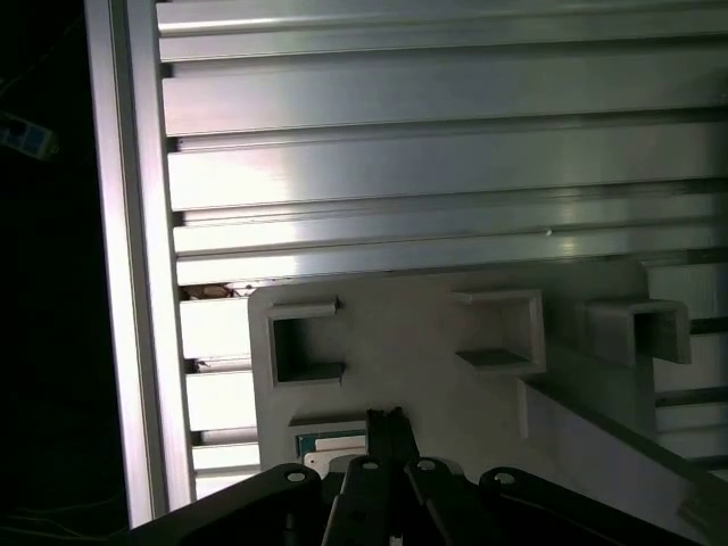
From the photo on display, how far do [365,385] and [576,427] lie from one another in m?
0.103

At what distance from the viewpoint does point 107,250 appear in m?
0.240

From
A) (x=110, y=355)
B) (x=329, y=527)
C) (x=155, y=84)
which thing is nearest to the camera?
(x=329, y=527)

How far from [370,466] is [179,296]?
16.7cm

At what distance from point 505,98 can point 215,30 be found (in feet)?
0.527

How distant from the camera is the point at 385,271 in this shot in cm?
24.5

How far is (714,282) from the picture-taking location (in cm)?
25.1

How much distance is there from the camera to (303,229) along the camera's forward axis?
0.243m

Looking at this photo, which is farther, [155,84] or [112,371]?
[112,371]

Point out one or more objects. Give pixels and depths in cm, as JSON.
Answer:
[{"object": "cpu", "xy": [328, 439], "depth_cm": 22.7}]

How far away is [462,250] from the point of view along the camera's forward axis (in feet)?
0.808

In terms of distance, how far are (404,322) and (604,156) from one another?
144 millimetres

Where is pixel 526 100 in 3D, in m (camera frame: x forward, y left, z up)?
(0.244, -0.090, 0.099)

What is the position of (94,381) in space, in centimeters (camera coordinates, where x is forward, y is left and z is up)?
(105.0, 62.7, -23.5)

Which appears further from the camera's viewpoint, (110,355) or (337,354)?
(110,355)

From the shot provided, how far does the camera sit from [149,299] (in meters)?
0.243

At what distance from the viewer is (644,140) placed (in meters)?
0.247

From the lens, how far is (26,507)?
1.069m
